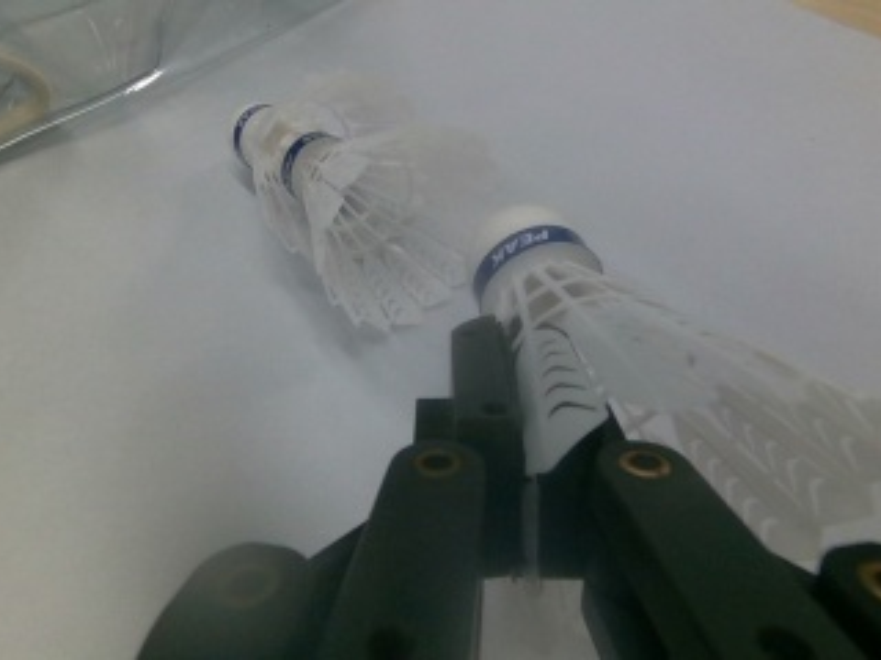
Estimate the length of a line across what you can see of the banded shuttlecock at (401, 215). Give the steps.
Actual size ≈ 8.5 cm
Opposite edges: (309, 102), (458, 285)
Apparent size = √((458 − 309)² + (285 − 102)²) = 236 px
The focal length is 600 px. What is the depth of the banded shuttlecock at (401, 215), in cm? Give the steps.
Depth = focal length × actual size ÷ apparent size = 600 × 8.5 ÷ 236 = 21.6 cm
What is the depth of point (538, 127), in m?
0.24
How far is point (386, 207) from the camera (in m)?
0.22
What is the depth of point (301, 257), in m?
0.21
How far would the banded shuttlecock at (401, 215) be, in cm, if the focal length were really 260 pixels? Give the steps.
Depth = focal length × actual size ÷ apparent size = 260 × 8.5 ÷ 236 = 9.4 cm
